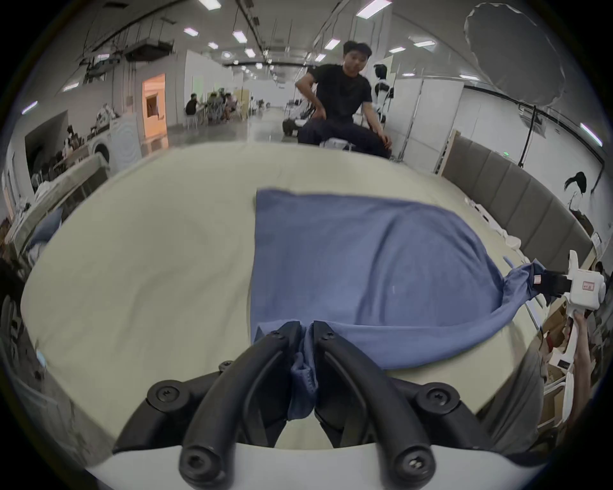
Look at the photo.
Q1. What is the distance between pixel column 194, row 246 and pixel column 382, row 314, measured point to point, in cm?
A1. 32.9

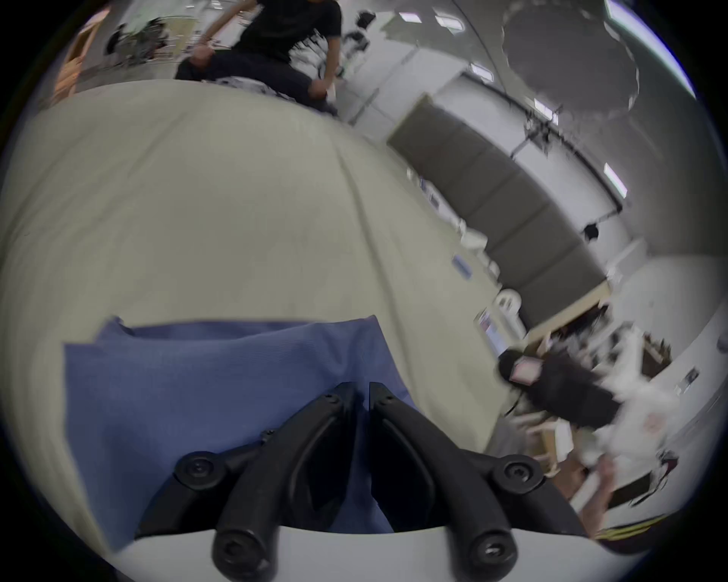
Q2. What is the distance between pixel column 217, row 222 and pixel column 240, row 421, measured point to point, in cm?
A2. 16.3

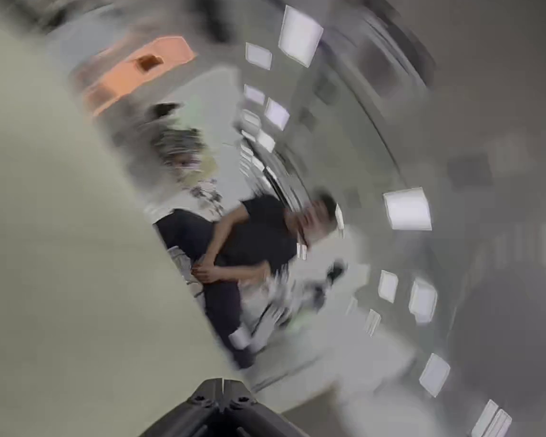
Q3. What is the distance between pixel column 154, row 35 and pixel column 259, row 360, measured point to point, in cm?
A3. 850.2

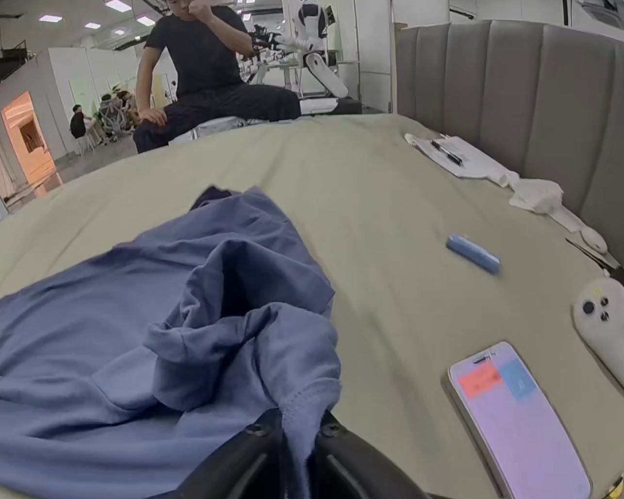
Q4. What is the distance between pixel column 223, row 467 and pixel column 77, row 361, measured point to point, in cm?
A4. 21.1

